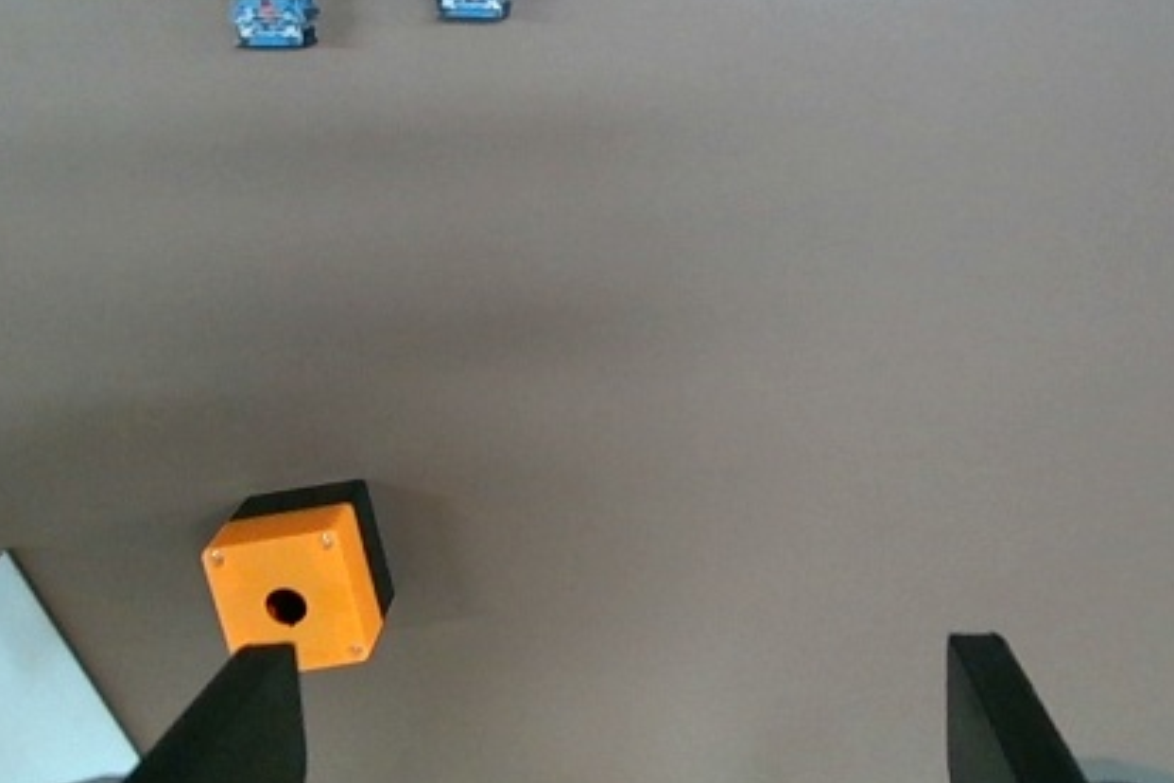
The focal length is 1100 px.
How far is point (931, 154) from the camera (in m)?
0.592
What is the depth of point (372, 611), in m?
0.594
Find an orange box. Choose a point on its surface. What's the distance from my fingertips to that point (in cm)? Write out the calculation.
Where the fingertips would meet: pixel (626, 656), depth ≈ 16.4 cm
Orange box: pixel (299, 571), depth ≈ 56.7 cm
Forward = object depth - fingertip depth = 56.7 - 16.4 = 40.3 cm
Right of the fingertips ≈ -19.6 cm
Down from the fingertips ≈ 10.4 cm
Straight-line distance = √(forward² + right² + down²) = √(40.3² + (-19.6)² + 10.4²) = 46.0 cm
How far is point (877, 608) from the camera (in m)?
0.655
